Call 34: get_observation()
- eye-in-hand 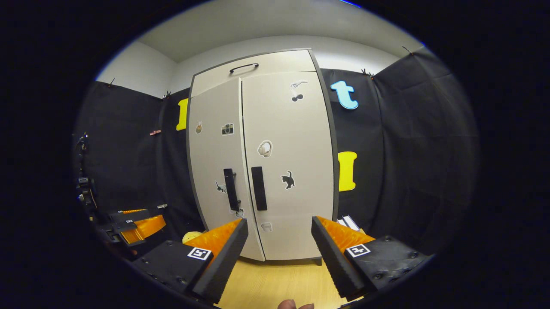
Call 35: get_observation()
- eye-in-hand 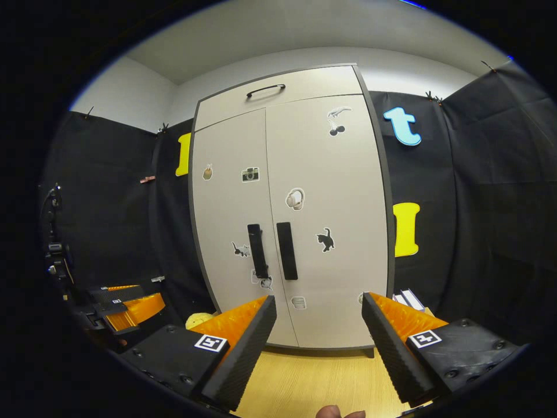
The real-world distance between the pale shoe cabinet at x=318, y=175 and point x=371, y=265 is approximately twenty-seven centimetres.
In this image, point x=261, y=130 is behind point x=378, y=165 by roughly nine centimetres.
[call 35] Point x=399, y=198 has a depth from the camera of eighty-one centimetres.
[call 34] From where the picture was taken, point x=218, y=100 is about forty-two centimetres away.
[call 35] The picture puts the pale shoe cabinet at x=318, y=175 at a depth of forty centimetres.
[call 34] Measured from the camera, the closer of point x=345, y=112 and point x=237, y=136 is point x=237, y=136.
